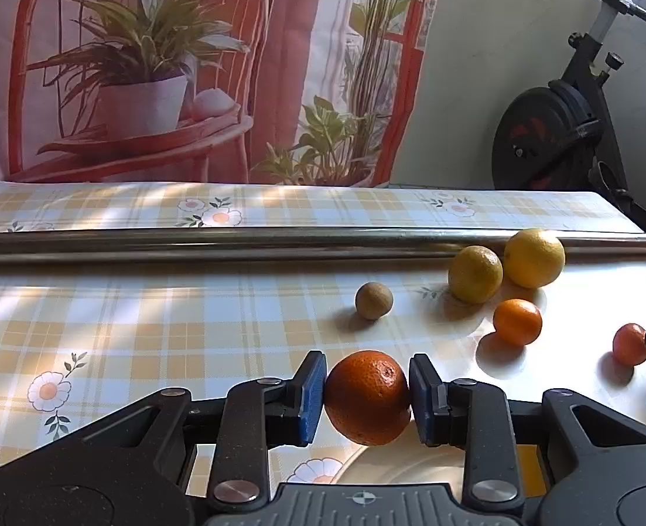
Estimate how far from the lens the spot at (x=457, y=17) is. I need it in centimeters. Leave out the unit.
124
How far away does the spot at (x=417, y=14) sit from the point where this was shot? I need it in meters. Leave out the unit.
0.87
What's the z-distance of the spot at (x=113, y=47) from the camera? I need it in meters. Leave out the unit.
0.48
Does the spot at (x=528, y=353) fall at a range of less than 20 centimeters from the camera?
no
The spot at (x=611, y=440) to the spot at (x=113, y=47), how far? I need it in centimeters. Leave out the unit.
62
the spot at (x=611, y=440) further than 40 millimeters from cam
yes
